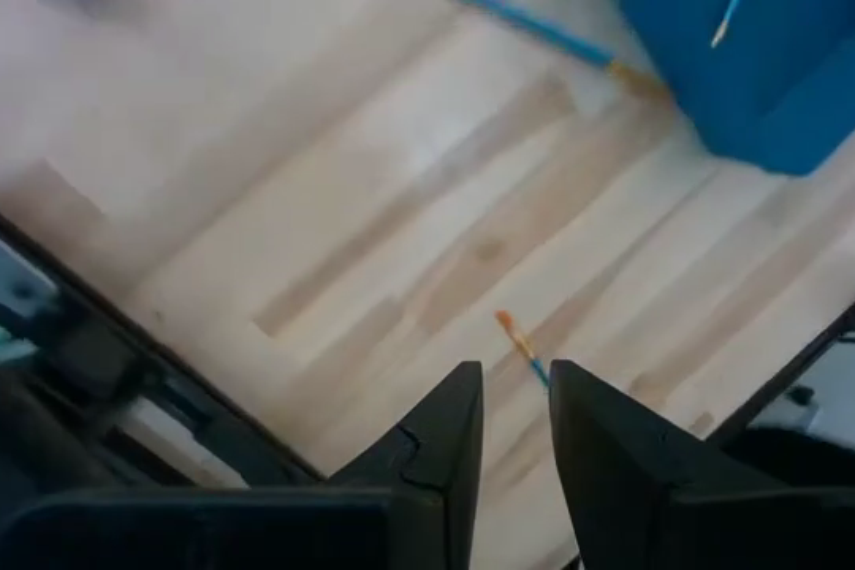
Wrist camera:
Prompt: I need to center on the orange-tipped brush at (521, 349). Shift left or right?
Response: Right.

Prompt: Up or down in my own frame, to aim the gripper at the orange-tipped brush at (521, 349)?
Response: Down.

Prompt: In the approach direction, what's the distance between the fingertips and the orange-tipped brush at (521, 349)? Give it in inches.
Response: 9.0 inches.

